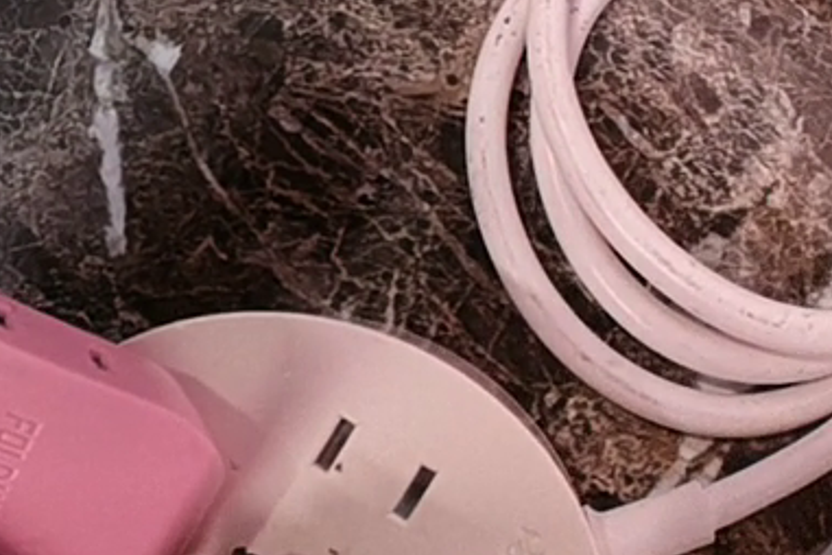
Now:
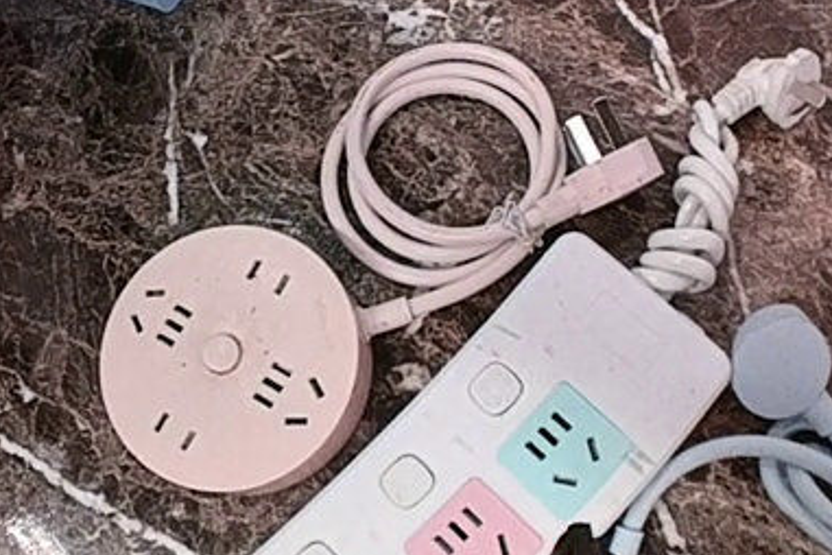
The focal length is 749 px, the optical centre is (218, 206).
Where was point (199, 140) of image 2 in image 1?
[165, 57]
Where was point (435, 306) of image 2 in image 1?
[760, 504]
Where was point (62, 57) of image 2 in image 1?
out of view
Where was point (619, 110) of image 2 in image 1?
out of view
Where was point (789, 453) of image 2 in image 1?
out of view
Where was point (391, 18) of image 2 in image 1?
out of view
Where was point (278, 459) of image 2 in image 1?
out of view
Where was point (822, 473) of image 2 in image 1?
out of view
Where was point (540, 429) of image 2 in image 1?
out of view
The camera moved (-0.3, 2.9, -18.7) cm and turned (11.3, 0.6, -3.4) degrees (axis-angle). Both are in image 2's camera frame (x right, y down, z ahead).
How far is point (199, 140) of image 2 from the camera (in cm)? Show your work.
Same point in image 1: (165, 57)
Lens distortion: small
With the camera's turn undone = (165, 57) rotated by (-11.3, -0.6, 3.4) degrees = (163, 203)
Shift in y = 203 - 140 = 63 px
Pixels from centre = 203 - 206 = -3 px
Depth = (focal length · move down - pixels from centre · move ahead) / shift = (749 · 2.9 - (-3) · (-18.7)) / 63 = (2172.1 - 56.1) / 63 = 2116 / 63 = 33.6 cm
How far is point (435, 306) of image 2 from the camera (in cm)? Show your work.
Same point in image 1: (760, 504)
Lens distortion: too large to triangulate
Depth ≈ 26.3 cm
